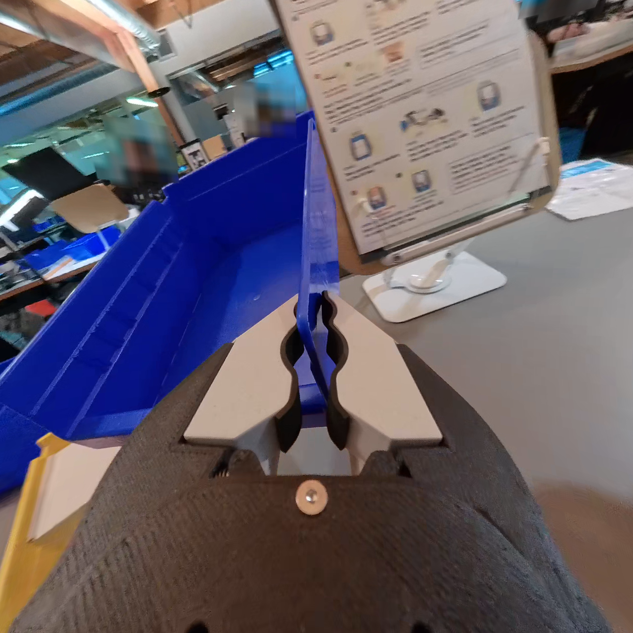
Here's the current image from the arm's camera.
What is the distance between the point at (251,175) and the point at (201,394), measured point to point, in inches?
Estimated: 12.2 in.
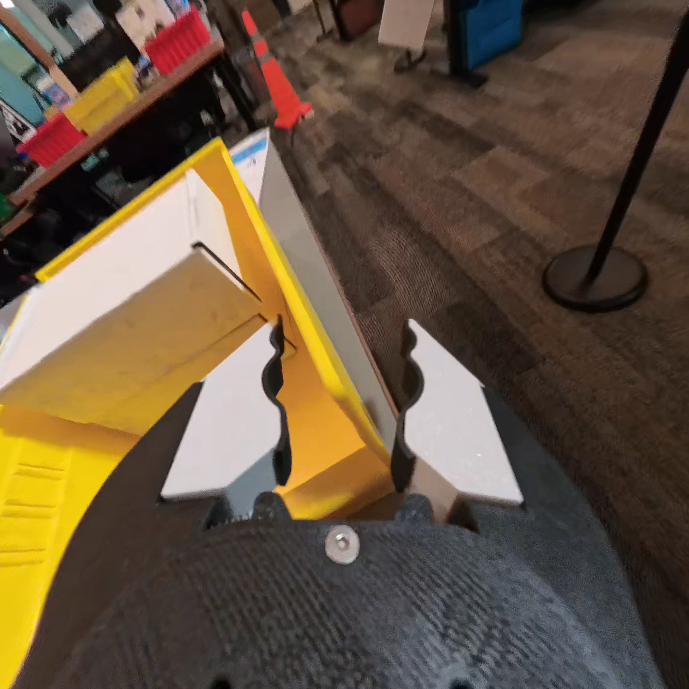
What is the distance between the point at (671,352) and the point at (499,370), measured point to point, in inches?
Estimated: 15.2 in.
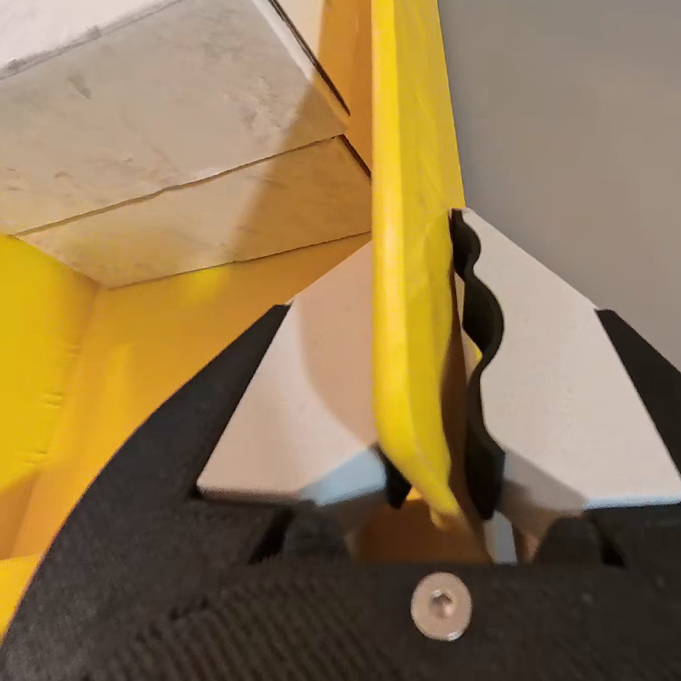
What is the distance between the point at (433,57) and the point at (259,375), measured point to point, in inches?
Estimated: 5.8 in.
